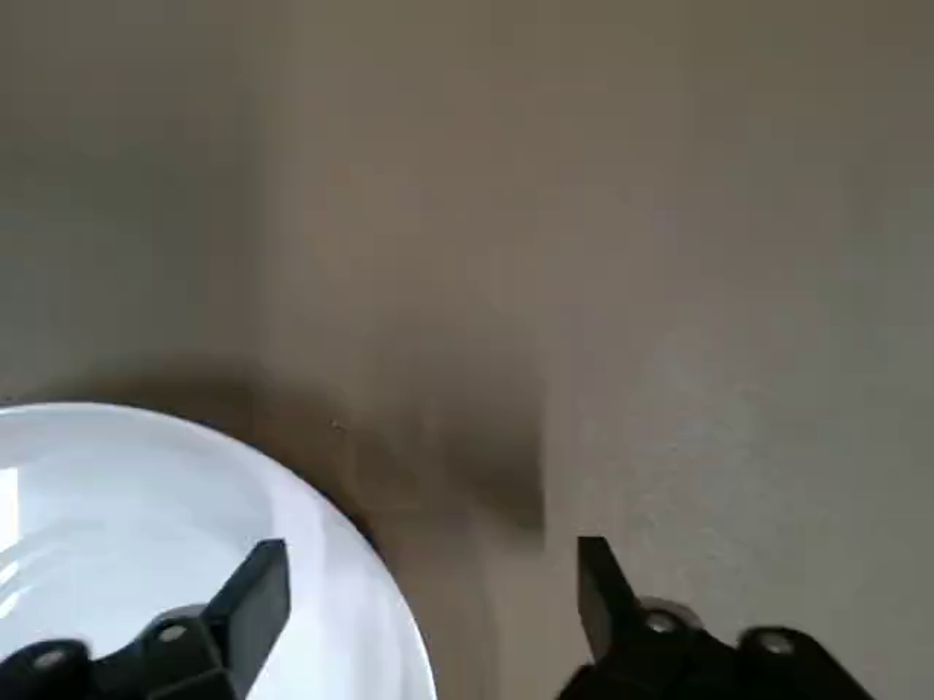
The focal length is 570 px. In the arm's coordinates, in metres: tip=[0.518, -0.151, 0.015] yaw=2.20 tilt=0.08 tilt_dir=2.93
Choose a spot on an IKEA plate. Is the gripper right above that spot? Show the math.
IKEA plate: at (146, 554)
Going straight down, the gripper lands at: (437, 532)
Offset right in the picture ≈ -0.085 m
Offset up in the picture ≈ -0.004 m
Picture right, in the arm's axes = (cos(yaw), sin(yaw)) = (cos(2.20), sin(2.20)) = (-0.589, 0.808)
Picture up, in the arm's axes = (-sin(yaw), cos(yaw)) = (-0.808, -0.589)
Move = offset right · picture right + offset up · picture up = -0.085 · (-0.589, 0.808) + (-0.004) · (-0.808, -0.589) = (0.053, -0.066) m
New position = tip + move = (0.518, -0.151) + (0.053, -0.066) = (0.571, -0.217) m
Length of the move = √(0.053² + (-0.066)²) = 0.085 m
Lined up (within 0.02 m)? 0.085 ≥ 0.02, so no
